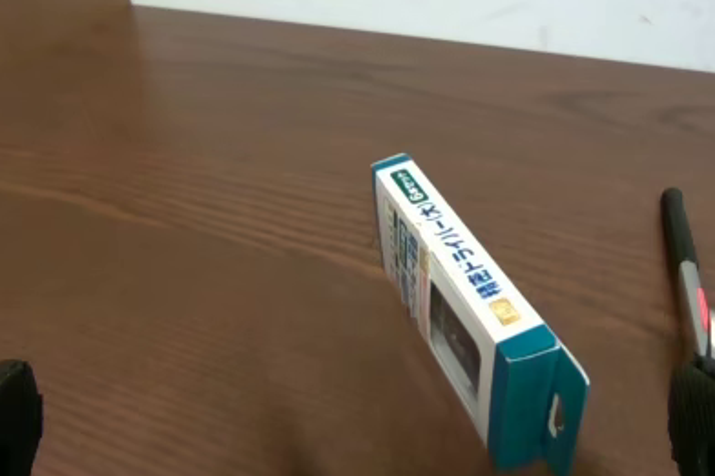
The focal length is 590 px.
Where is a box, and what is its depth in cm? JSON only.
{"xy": [515, 376], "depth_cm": 20.9}
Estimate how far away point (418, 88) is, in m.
0.540
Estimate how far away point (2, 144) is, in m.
0.466
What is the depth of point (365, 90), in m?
0.538
